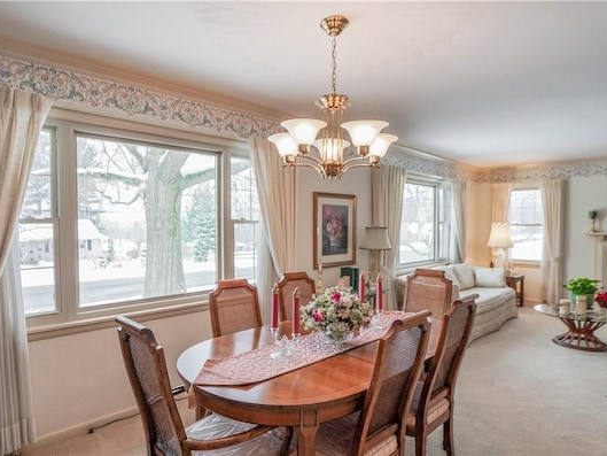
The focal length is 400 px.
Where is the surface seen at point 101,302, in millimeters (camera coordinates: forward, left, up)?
(2892, 1503, -554)

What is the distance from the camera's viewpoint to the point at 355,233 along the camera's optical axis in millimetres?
4963

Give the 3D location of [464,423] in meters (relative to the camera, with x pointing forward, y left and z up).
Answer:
(2.97, -1.18, -1.44)

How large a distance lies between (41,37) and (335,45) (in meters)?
1.72

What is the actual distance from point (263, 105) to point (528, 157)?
16.3 feet

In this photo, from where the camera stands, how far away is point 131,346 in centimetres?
165

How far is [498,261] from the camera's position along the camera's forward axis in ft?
23.3

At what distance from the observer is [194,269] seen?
3.45 meters

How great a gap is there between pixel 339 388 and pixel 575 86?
306 cm

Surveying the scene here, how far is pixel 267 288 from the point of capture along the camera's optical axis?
3716mm

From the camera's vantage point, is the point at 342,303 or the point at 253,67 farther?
the point at 253,67

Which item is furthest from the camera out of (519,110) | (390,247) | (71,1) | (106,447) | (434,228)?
(434,228)

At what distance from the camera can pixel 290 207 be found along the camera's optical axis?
3855mm

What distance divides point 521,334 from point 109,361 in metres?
4.90

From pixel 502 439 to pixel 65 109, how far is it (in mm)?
3694

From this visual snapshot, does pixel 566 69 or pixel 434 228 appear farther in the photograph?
pixel 434 228

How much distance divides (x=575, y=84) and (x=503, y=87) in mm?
521

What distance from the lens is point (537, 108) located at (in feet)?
12.4

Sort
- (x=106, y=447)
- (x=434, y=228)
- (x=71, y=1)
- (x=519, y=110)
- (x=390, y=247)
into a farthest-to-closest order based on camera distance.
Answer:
1. (x=434, y=228)
2. (x=390, y=247)
3. (x=519, y=110)
4. (x=106, y=447)
5. (x=71, y=1)

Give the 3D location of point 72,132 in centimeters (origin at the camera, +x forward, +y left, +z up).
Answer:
(267, 159, 66)

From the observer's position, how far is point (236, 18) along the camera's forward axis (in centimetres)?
206

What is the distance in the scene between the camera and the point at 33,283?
2556 millimetres

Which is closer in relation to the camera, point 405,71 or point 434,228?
point 405,71
